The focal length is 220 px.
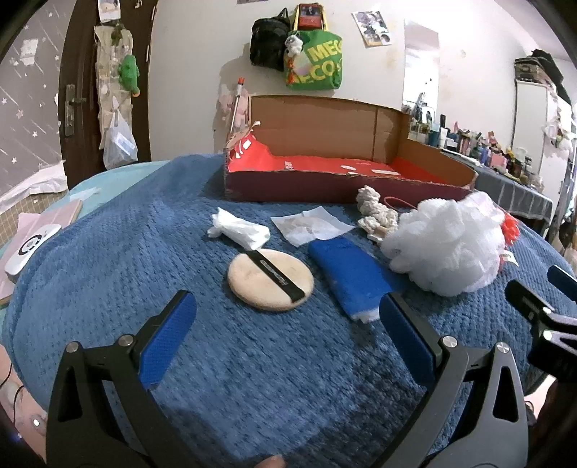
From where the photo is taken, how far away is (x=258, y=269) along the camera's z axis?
0.138 metres

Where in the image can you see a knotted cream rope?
(374,212)

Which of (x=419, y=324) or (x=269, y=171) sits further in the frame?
(x=269, y=171)

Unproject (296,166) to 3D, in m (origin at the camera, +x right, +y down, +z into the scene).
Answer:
(0.019, -0.118, 0.399)

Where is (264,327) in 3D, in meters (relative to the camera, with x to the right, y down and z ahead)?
(-0.012, 0.052, 0.111)

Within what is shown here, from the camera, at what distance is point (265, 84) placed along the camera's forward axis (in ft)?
3.738

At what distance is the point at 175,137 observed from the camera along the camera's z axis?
1.309 m

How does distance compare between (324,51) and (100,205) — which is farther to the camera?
(324,51)

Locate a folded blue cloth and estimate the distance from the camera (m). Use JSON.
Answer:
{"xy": [346, 273], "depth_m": 0.139}

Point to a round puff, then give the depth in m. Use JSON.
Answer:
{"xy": [270, 281], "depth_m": 0.129}

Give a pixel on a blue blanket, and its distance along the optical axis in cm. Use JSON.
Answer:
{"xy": [108, 270], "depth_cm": 13.2}

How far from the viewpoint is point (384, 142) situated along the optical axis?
1.498ft

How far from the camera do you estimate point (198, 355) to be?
0.091 metres

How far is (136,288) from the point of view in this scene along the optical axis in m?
0.119

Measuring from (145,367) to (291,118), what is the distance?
477 millimetres

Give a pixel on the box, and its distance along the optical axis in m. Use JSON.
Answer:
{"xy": [324, 187], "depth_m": 0.241}

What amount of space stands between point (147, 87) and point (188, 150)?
1.992 ft

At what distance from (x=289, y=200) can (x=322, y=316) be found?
0.520ft

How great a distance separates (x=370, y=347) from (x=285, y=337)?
1.79 inches

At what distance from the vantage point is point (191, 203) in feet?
0.799

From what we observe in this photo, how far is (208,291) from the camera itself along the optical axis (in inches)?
5.14

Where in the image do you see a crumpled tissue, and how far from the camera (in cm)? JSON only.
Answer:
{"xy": [239, 230], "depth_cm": 16.9}

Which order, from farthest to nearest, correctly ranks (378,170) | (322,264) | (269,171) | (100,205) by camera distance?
1. (378,170)
2. (100,205)
3. (269,171)
4. (322,264)
